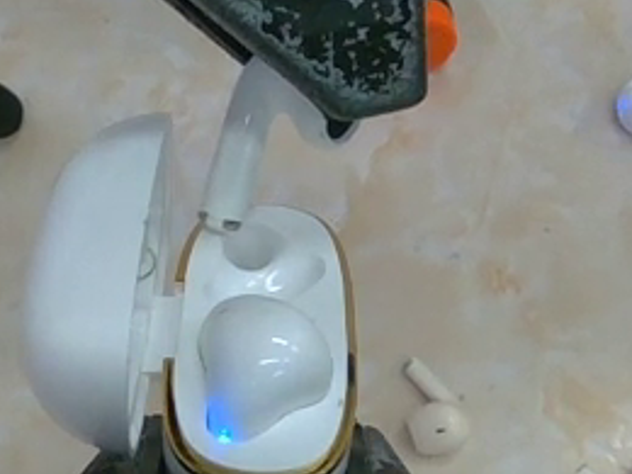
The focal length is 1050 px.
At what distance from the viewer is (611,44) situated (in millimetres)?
372

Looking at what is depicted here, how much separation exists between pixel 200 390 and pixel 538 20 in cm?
29.3

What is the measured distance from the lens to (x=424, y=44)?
13.0cm

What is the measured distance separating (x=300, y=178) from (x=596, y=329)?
10.9 cm

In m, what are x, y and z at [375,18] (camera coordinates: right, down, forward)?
(0.007, -0.025, 0.126)

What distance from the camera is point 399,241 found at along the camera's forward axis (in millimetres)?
345

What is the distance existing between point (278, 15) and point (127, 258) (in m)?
0.03

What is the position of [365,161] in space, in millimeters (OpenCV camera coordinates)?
(16, -25, 361)

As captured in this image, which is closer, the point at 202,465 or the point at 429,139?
the point at 202,465

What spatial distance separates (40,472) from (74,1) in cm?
19.1

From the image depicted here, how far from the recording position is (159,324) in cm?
12.0

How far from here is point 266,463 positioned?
11.5cm

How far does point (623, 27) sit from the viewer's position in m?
0.38

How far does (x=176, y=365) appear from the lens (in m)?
0.12

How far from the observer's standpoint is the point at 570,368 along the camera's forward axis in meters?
0.32

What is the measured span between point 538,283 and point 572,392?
3.7 cm

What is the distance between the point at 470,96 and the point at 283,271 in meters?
0.25

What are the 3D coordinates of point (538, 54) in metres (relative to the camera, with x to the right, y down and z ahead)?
(0.076, -0.062, 0.374)

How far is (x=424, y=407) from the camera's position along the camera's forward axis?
307 millimetres
